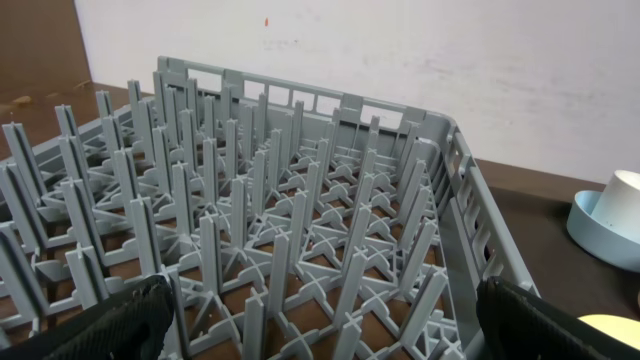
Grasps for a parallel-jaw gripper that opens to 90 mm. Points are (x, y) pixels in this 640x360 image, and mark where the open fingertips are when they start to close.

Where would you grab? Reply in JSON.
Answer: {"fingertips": [[192, 168], [228, 169]]}

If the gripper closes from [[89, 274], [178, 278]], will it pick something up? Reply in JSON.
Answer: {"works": false, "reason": "misses"}

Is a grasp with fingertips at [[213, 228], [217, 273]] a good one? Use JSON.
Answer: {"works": true}

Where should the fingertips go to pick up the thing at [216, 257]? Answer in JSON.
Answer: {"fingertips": [[172, 244], [247, 252]]}

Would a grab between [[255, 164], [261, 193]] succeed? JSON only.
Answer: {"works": true}

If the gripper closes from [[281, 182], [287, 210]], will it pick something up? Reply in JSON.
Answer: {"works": false, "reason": "misses"}

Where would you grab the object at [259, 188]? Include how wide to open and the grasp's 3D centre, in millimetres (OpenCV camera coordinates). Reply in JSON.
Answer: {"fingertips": [[235, 186], [280, 171]], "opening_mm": 55, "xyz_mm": [-63, -2, 324]}

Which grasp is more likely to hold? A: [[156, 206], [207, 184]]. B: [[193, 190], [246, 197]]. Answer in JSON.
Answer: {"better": "A", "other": "finger_hits_object"}

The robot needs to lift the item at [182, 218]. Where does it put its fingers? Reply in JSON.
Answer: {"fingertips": [[166, 196], [196, 191]]}

